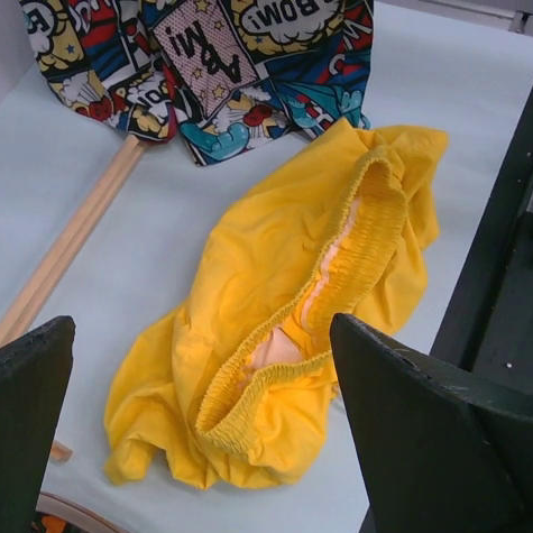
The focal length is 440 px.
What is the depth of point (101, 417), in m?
0.484
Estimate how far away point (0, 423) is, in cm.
9.5
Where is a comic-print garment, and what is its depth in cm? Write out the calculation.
Pixel: (231, 73)
Endpoints: (47, 82), (366, 82)
Apparent size = 366 − 47 = 319 px
True size ≈ 45.3 cm
Distance from the camera = focal length × true size / apparent size = 440 × 45.3 / 319 = 62.5 cm
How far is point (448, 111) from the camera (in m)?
0.573
